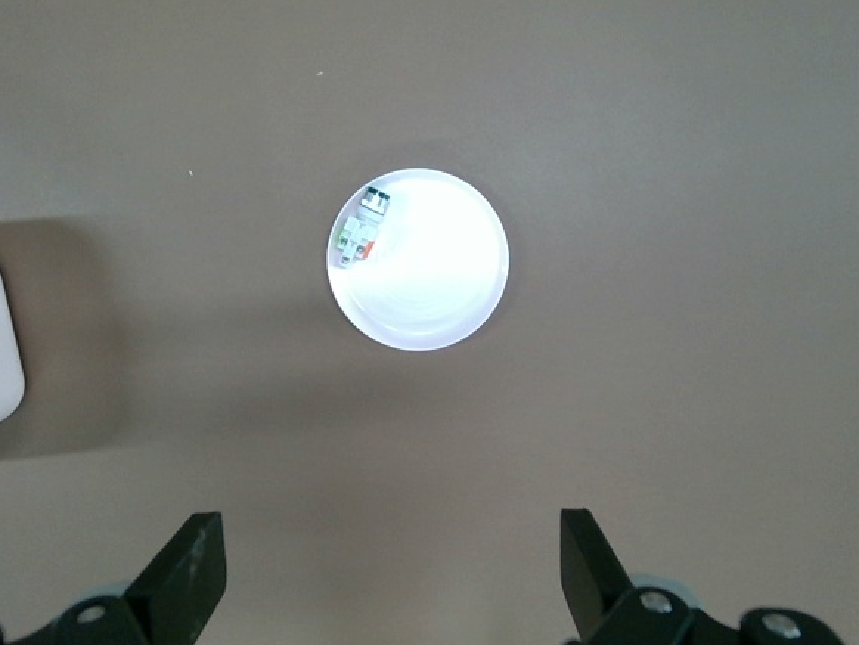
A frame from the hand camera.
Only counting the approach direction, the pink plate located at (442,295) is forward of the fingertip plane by 17.2 in.
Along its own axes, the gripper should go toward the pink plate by 1.1 in right and 1.1 in up.
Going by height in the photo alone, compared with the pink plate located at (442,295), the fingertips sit lower.
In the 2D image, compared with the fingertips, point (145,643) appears lower.
